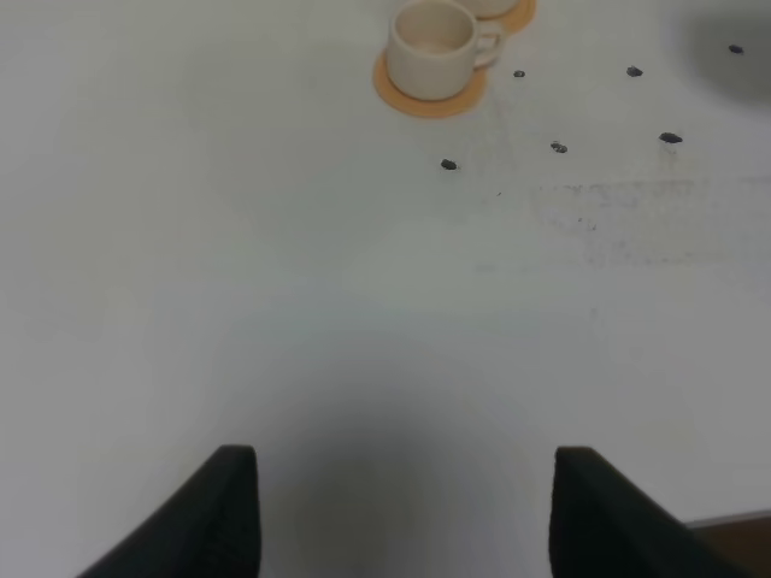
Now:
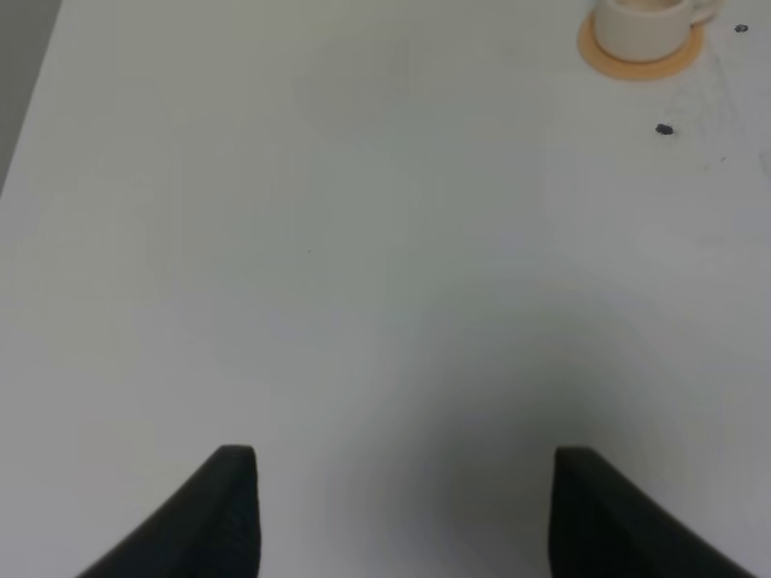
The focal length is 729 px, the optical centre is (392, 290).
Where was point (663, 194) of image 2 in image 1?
[446, 226]
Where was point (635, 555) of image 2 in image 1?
on the gripper
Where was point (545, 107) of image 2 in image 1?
[340, 138]
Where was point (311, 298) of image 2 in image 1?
[88, 326]
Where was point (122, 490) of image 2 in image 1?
out of view
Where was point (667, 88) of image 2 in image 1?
[453, 127]
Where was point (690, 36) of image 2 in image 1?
[474, 79]
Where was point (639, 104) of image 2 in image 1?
[427, 140]
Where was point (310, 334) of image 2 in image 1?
[85, 365]
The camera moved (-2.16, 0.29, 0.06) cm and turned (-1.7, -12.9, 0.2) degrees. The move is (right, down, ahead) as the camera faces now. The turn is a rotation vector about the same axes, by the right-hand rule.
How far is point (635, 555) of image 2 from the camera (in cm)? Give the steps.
Match in image 1: it moves with the camera, so can't triangulate
Estimated depth ≈ 8.8 cm
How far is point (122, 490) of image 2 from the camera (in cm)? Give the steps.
Match in image 1: out of view, so can't triangulate
Estimated depth ≈ 34.8 cm
